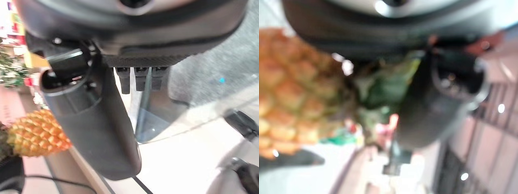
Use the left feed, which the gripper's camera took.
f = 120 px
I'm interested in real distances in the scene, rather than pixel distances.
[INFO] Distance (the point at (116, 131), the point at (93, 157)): 2.1 cm
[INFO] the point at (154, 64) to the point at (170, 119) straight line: 26.6 cm
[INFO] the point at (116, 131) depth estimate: 6.5 cm
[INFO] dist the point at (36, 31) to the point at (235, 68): 26.7 cm
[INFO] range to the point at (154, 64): 7.1 cm
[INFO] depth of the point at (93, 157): 6.9 cm
